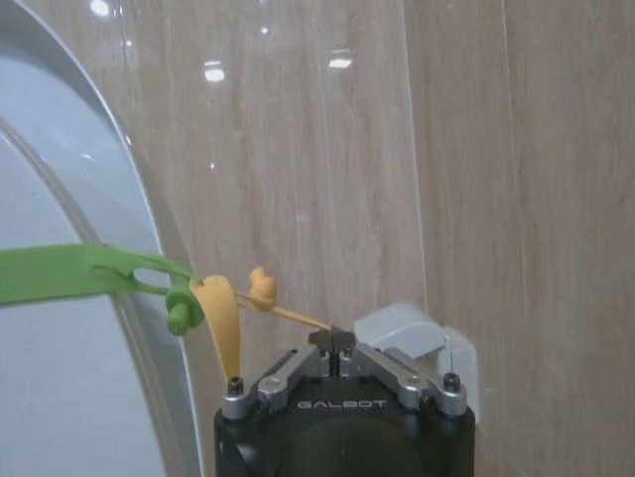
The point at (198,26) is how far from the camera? ~56.0 centimeters.
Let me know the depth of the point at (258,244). ~55.6 centimeters.
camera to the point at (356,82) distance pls ~58.3 centimeters.
